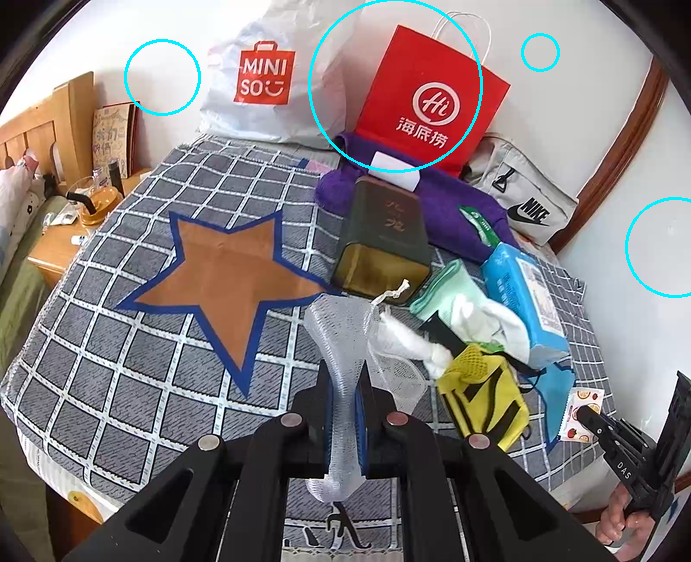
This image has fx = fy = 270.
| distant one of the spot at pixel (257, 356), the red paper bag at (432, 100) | red paper bag at (432, 100) |
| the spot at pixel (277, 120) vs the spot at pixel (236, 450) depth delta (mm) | 266 |
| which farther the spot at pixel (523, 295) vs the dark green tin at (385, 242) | spot at pixel (523, 295) |
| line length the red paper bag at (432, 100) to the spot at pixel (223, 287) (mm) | 444 |
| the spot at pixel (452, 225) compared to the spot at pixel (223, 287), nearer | spot at pixel (223, 287) |
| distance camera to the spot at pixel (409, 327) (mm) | 251 |
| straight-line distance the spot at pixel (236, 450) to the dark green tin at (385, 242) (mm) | 188 |
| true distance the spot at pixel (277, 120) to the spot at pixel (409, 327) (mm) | 350 |
